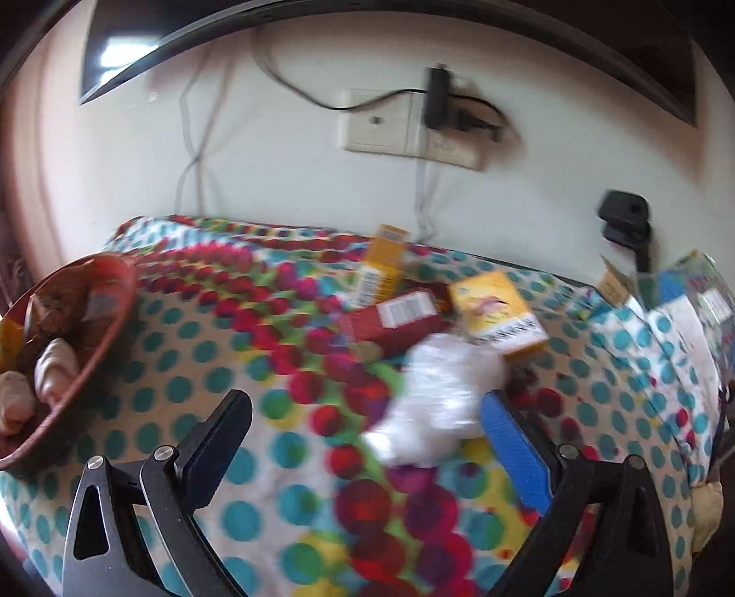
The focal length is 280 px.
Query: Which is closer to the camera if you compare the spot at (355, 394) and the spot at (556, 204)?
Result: the spot at (355, 394)
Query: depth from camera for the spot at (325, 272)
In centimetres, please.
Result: 27.3 cm
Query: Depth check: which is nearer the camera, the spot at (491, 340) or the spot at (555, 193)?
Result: the spot at (491, 340)
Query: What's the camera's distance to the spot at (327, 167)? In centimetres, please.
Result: 34.0 cm
